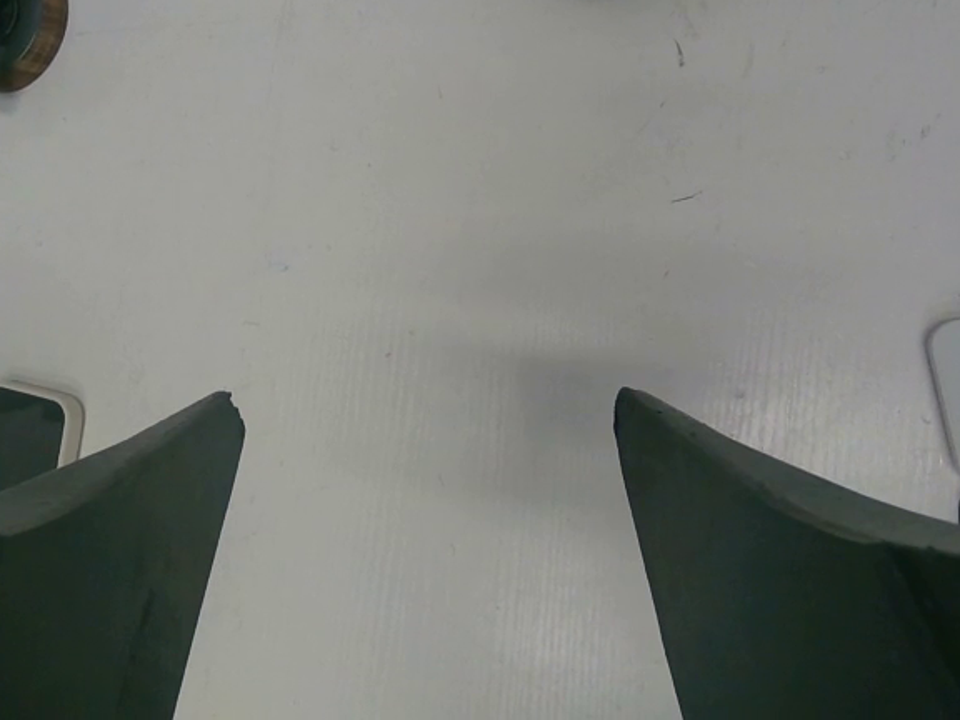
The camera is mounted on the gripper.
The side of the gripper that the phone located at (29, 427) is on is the left.
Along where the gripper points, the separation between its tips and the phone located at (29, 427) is 12.2 cm.
